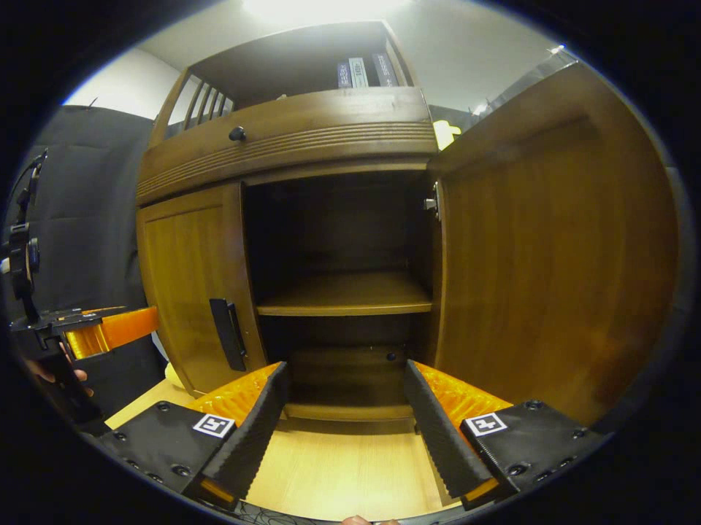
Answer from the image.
Input: Can you tell how much farther the camera is from the point at 185,187 than from the point at 453,317?
Options: 47 mm | 95 mm | 395 mm | 194 mm
Output: 47 mm
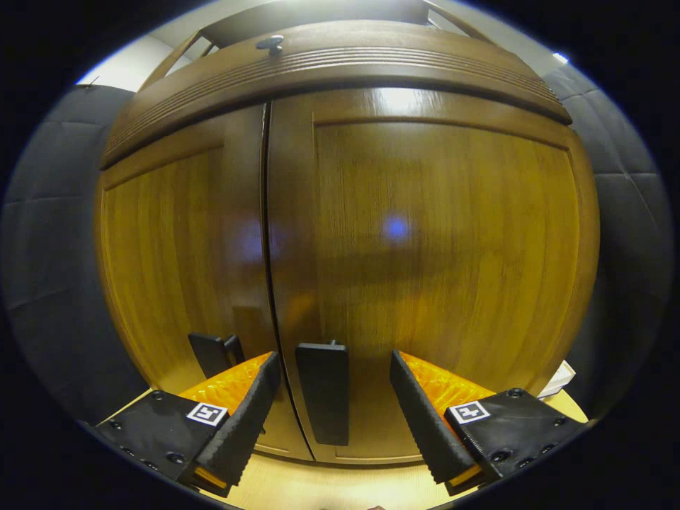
Input: Can you tell how much farther the camera is from the point at 168,310 than from the point at 426,208?
Options: 41 mm | 20 mm | 9 mm | 5 mm
Output: 41 mm
